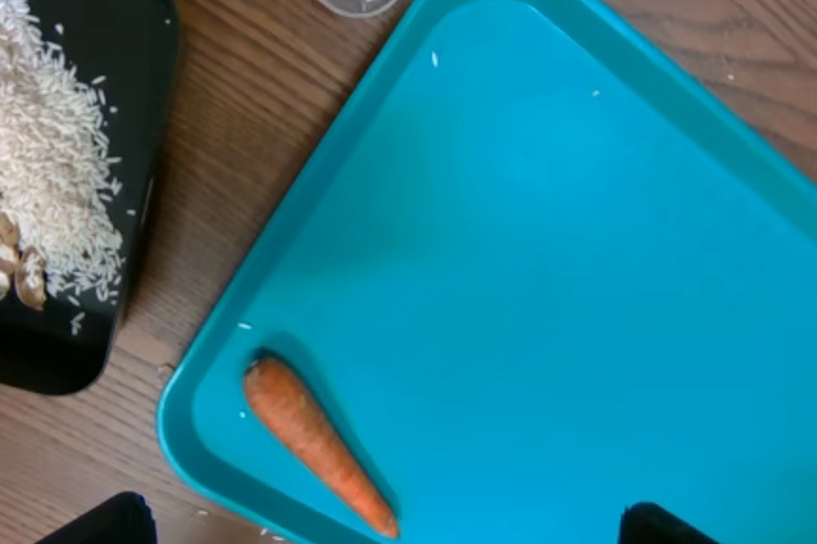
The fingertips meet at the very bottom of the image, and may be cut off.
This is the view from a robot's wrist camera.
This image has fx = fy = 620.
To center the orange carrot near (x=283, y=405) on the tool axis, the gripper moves 0.05 meters left and 0.10 meters down.
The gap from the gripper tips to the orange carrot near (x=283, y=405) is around 0.21 meters.
